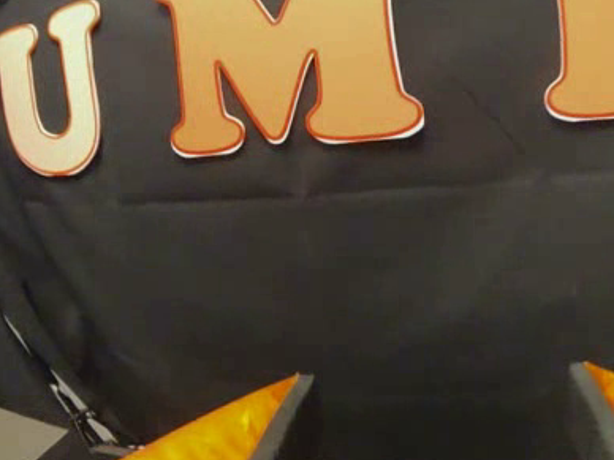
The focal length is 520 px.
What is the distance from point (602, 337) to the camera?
25.29 inches

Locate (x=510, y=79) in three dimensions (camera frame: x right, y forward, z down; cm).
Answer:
(24.6, 57.8, -21.3)

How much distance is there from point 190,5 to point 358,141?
34.7 cm

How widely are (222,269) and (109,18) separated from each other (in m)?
0.503

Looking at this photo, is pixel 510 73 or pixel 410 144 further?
pixel 410 144

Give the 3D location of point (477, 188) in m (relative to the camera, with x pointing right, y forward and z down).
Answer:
(0.216, 0.634, -0.059)

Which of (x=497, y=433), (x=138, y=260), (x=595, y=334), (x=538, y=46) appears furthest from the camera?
(x=138, y=260)

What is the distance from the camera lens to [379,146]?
0.659m

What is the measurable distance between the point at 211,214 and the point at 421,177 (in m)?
0.329

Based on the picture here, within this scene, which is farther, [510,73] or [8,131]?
[8,131]

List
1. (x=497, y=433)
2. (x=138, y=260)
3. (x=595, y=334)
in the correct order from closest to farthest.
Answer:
1. (x=595, y=334)
2. (x=497, y=433)
3. (x=138, y=260)

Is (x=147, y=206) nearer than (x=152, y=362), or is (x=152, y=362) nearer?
(x=147, y=206)

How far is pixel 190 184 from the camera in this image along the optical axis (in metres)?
0.785

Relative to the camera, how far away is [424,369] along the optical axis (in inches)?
29.72

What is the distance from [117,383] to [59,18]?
863 mm

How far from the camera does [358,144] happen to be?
66.7 centimetres

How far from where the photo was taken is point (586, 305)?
634mm

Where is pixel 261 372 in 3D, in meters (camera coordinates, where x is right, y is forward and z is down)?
(-0.089, 0.880, 0.284)

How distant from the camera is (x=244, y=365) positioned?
0.889 meters

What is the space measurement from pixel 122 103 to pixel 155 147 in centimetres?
10.5

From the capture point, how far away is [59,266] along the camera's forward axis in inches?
39.55

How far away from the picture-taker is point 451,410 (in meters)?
0.769

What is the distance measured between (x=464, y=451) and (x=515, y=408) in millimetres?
148
